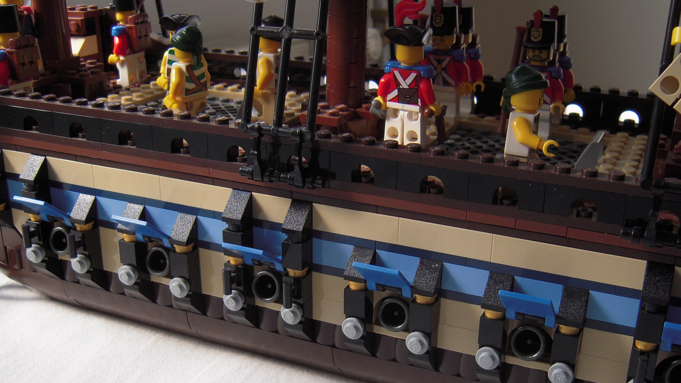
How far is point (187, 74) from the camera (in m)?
0.310
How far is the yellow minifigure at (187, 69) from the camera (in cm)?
31.8
